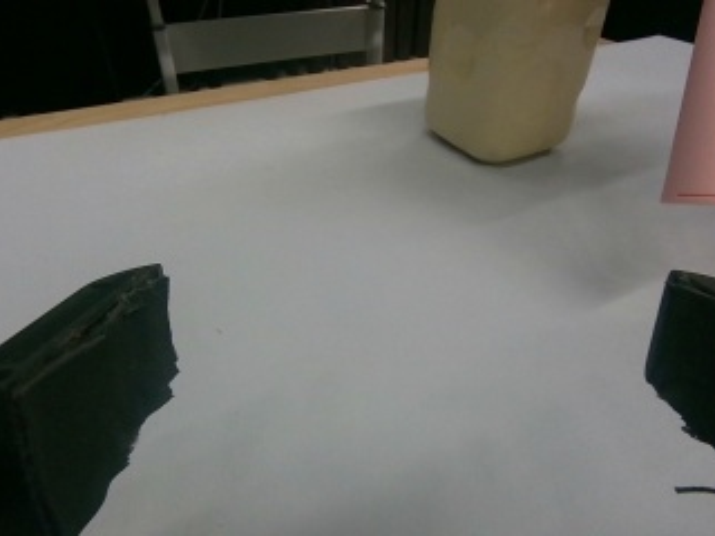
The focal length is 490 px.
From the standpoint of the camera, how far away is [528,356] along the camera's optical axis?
0.195 m

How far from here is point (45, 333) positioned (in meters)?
0.065

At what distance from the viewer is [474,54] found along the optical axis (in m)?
0.284

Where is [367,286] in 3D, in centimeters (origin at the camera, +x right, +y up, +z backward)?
(0.5, -0.9, -22.7)

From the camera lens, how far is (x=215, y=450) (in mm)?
162

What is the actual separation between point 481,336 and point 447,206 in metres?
0.101

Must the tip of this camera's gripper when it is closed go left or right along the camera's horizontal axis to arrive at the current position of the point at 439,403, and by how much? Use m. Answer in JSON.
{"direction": "right", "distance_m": 0.019}

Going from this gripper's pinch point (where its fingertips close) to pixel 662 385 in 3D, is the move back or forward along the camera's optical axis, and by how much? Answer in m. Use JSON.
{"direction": "back", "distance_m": 0.026}

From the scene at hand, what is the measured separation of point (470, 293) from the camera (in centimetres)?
22.4

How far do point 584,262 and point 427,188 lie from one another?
0.100 meters

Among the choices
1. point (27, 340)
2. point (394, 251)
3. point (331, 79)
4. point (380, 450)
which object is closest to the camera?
point (27, 340)

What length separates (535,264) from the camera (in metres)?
0.241

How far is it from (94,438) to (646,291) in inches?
9.32

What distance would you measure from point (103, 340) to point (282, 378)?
123 mm

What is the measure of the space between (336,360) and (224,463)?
0.056 m

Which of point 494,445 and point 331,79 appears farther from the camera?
point 331,79

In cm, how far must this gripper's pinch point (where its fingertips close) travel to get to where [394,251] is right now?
13.6

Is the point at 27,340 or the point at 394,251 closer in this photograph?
the point at 27,340

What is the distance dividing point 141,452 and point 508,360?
138 mm

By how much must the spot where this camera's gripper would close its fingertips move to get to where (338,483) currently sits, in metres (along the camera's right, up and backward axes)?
(-0.017, -0.061, -0.041)

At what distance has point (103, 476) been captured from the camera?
2.70 inches

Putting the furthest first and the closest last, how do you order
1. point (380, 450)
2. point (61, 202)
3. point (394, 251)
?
point (61, 202), point (394, 251), point (380, 450)

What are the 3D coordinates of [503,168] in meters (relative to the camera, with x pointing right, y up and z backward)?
(0.096, 0.065, -0.318)

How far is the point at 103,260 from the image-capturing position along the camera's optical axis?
239mm

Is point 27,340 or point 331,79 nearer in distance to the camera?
point 27,340

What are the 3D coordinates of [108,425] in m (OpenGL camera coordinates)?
(-0.035, -0.022, -0.068)

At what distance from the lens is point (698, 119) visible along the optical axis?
0.182m
